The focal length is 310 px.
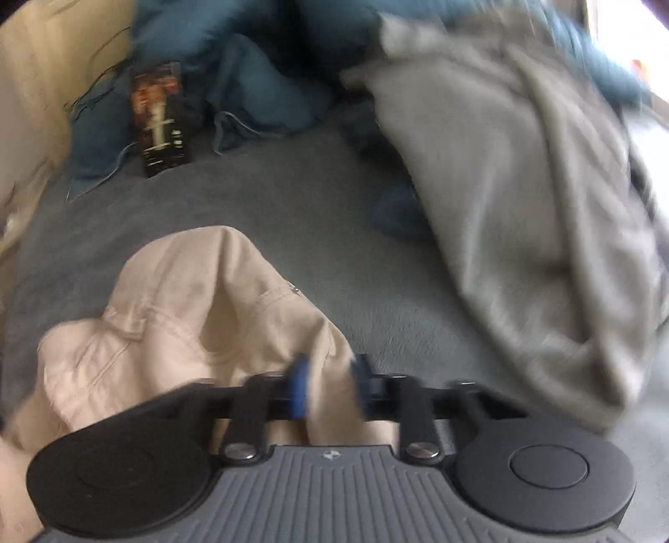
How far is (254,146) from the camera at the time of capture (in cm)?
31.8

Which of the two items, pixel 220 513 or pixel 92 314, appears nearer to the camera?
pixel 220 513

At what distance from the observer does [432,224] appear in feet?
0.59

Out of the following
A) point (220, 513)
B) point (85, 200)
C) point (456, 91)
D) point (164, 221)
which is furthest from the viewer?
point (85, 200)

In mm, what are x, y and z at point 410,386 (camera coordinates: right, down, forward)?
(22, 28, 84)

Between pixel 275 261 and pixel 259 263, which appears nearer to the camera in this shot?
pixel 259 263

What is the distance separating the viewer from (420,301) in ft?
0.60

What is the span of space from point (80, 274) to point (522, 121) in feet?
1.29

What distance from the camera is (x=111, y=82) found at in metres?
0.35

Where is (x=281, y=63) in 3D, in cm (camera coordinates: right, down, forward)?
(-6.9, -29.8, 33.2)

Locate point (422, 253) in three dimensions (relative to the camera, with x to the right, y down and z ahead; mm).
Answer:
(60, -23, 205)

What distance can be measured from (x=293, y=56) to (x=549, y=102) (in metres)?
0.32

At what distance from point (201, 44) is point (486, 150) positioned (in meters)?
0.36

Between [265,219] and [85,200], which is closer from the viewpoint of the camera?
[265,219]

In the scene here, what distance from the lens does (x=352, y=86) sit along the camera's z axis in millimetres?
290

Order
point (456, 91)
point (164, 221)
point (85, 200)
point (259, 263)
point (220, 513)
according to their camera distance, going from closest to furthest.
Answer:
point (220, 513) < point (259, 263) < point (456, 91) < point (164, 221) < point (85, 200)

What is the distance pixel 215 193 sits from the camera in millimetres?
270

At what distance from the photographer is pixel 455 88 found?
186 mm

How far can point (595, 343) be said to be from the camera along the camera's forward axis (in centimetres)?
13.5

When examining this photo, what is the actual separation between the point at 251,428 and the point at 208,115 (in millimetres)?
389

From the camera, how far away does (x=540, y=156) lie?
0.542ft

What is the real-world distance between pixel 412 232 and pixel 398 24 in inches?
9.95

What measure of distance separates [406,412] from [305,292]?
13.2cm
